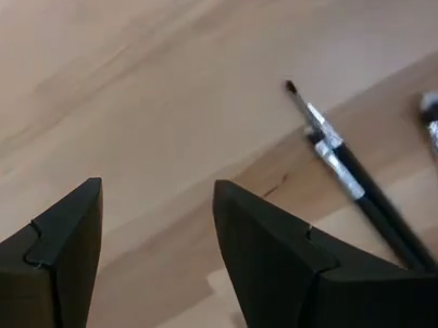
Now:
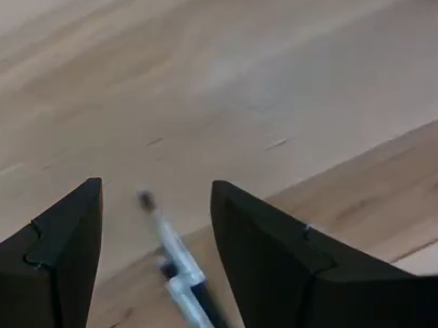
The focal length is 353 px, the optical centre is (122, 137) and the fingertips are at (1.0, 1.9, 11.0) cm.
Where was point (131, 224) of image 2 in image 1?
[280, 105]
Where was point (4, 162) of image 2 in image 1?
[191, 72]
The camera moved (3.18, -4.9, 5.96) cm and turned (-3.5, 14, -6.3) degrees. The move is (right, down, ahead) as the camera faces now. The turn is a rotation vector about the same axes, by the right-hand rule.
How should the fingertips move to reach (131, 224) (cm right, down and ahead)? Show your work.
Match in image 1: (280, 105)
Lens distortion: small
Corrected for the turn = (280, 105) rotated by (3.5, -14, 6.3) degrees = (189, 98)
Disparity in y = 98 − 224 = -126 px
Pixels from centre = 98 − 137 = -39 px
Depth = (focal length × move down − pixels from centre × move ahead) / disparity = (353 × (-4.9) − (-39) × 5.96) / (-126) = (-1729.7 − (-232.44)) / (-126) = -1497.26 / (-126) = 11.9 cm
Right of the camera = (x − centre x) × depth / focal length = (131 − 122) × 11.9 / 353 = 0.3 cm
Down from the camera = (y − centre y) × depth / focal length = (224 − 137) × 11.9 / 353 = 2.9 cm
Offset = (right, down, depth) − fingertips = (0.3, 2.9, 11.9) − (1.0, 1.9, 11.0) = (-0.7, 1.0, 0.9) cm
Would closing now pinch that exact spot? maybe
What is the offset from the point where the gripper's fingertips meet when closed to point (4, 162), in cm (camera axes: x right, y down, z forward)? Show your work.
Match in image 1: (191, 72)
Lens distortion: small
Corrected for the turn = (191, 72) rotated by (3.5, -14, 6.3) degrees = (112, 54)
Disparity in x = 112 − 4 = 108 px
Pixels from centre = 112 − 122 = -10 px
Depth = (focal length × move right − pixels from centre × move ahead) / disparity = (353 × 3.18 − (-10) × 5.96) / 108 = (1122.54 − (-59.6)) / 108 = 1182.14 / 108 = 10.9 cm
Right of the camera = (x − centre x) × depth / focal length = (4 − 122) × 10.9 / 353 = -3.6 cm
Down from the camera = (y − centre y) × depth / focal length = (162 − 137) × 10.9 / 353 = 0.8 cm
Offset = (right, down, depth) − fingertips = (-3.6, 0.8, 10.9) − (1.0, 1.9, 11.0) = (-4.6, -1.1, -0.1) cm
Would closing now pinch that exact spot? maybe
